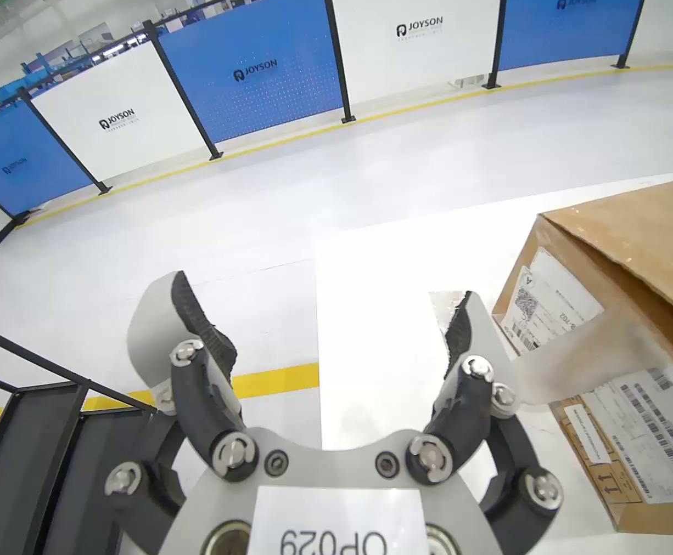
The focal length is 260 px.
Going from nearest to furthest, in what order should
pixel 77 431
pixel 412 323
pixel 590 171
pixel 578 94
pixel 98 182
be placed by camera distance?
1. pixel 412 323
2. pixel 77 431
3. pixel 590 171
4. pixel 578 94
5. pixel 98 182

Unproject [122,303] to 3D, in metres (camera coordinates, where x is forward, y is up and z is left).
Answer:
(1.465, -0.152, 1.254)

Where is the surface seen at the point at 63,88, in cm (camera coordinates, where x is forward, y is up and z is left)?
(208.9, 172.6, 247.3)

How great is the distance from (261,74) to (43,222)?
9.253ft

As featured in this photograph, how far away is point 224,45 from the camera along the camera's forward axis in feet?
6.862

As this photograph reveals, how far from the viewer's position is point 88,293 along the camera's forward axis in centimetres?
159.2

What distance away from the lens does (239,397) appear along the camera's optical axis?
1003 mm

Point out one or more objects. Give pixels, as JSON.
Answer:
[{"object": "box", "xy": [618, 244]}]

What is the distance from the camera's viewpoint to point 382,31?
213.4cm

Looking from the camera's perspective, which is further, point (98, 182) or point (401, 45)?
point (98, 182)

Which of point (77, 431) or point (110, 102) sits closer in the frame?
point (77, 431)

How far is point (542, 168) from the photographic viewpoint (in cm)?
156.0

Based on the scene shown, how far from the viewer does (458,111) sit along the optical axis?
7.501 feet

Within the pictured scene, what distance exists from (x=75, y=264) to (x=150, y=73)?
1757mm

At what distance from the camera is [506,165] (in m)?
1.641

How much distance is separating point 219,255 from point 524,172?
1914mm

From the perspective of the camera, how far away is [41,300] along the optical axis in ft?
5.440

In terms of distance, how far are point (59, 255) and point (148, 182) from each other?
42.35 inches
